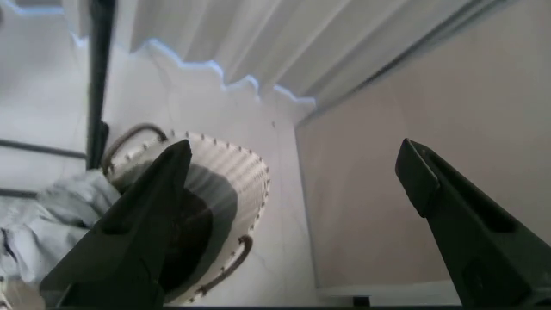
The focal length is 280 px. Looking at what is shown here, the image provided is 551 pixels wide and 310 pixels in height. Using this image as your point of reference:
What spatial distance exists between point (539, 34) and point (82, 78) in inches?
56.58

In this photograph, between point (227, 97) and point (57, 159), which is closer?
point (57, 159)

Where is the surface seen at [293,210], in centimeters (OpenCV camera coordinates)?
(9.3, 25.7, 129.5)

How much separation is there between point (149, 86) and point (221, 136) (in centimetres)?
35.3

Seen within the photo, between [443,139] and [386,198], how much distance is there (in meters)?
0.276

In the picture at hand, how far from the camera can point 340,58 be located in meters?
1.241

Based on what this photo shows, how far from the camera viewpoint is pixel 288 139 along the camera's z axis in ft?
4.746

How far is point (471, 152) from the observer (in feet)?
2.721

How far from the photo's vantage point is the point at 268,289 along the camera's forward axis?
1067mm

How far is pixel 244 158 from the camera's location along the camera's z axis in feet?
2.422

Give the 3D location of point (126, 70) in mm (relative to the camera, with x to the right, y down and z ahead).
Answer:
(-578, -334, 1085)

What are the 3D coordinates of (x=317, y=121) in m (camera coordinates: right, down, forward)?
(0.219, -0.166, 1.385)

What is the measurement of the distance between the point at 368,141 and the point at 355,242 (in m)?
0.404

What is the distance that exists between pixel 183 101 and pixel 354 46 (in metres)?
0.761

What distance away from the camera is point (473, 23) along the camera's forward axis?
90.1 centimetres

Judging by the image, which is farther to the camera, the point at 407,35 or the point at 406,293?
the point at 407,35

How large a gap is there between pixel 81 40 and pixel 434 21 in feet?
4.386

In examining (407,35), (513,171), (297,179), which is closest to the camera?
(513,171)

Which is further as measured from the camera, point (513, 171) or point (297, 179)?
point (297, 179)

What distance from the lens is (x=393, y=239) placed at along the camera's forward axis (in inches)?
38.04

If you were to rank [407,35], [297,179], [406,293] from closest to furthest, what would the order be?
[406,293], [407,35], [297,179]

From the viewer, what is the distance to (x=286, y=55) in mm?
1199

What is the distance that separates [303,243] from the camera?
1.249 meters
